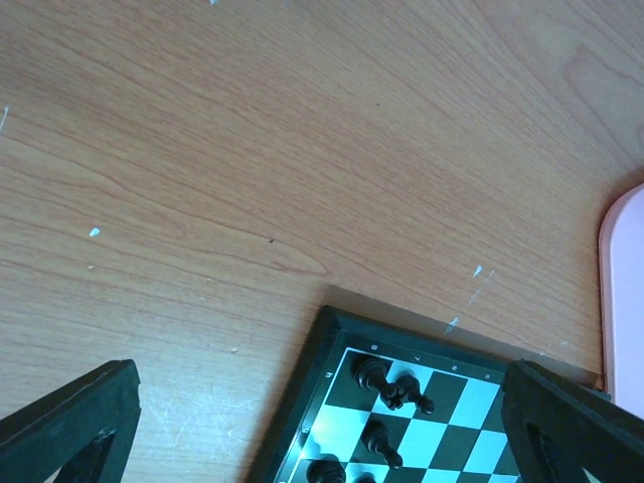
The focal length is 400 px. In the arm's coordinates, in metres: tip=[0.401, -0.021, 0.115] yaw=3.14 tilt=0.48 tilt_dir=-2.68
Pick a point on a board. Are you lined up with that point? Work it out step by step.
Board: at (457, 443)
Going straight down, the gripper lands at: (231, 273)
Error right in the image ≈ 0.136 m
Error up in the image ≈ -0.129 m
Image right, in the arm's axes = (cos(yaw), sin(yaw)) = (cos(3.14), sin(3.14)) = (-1.000, 0.002)
Image up, in the arm's axes = (-sin(yaw), cos(yaw)) = (-0.002, -1.000)
Move = error right × image right + error up × image up = 0.136 × (-1.000, 0.002) + (-0.129) × (-0.002, -1.000) = (-0.136, 0.129) m
Target = tip + move = (0.401, -0.021) + (-0.136, 0.129) = (0.265, 0.108) m
Length of the move = √((-0.136)² + 0.129²) = 0.187 m
Lined up (within 0.02 m)? 0.187 ≥ 0.02, so no
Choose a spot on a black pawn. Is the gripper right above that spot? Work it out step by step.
Black pawn: at (413, 392)
Going straight down, the gripper lands at: (231, 273)
Error right in the image ≈ 0.090 m
Error up in the image ≈ -0.074 m
Image right, in the arm's axes = (cos(yaw), sin(yaw)) = (cos(3.14), sin(3.14)) = (-1.000, 0.002)
Image up, in the arm's axes = (-sin(yaw), cos(yaw)) = (-0.002, -1.000)
Move = error right × image right + error up × image up = 0.090 × (-1.000, 0.002) + (-0.074) × (-0.002, -1.000) = (-0.090, 0.074) m
Target = tip + move = (0.401, -0.021) + (-0.090, 0.074) = (0.311, 0.053) m
Length of the move = √((-0.090)² + 0.074²) = 0.117 m
Lined up (within 0.02 m)? 0.117 ≥ 0.02, so no
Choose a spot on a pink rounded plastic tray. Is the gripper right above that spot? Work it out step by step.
Pink rounded plastic tray: at (622, 226)
Going straight down, the gripper lands at: (231, 273)
Error right in the image ≈ 0.293 m
Error up in the image ≈ 0.000 m
Image right, in the arm's axes = (cos(yaw), sin(yaw)) = (cos(3.14), sin(3.14)) = (-1.000, 0.002)
Image up, in the arm's axes = (-sin(yaw), cos(yaw)) = (-0.002, -1.000)
Move = error right × image right + error up × image up = 0.293 × (-1.000, 0.002) + 0.000 × (-0.002, -1.000) = (-0.293, 0.001) m
Target = tip + move = (0.401, -0.021) + (-0.293, 0.001) = (0.108, -0.020) m
Length of the move = √((-0.293)² + 0.001²) = 0.293 m
Lined up (within 0.02 m)? 0.293 ≥ 0.02, so no
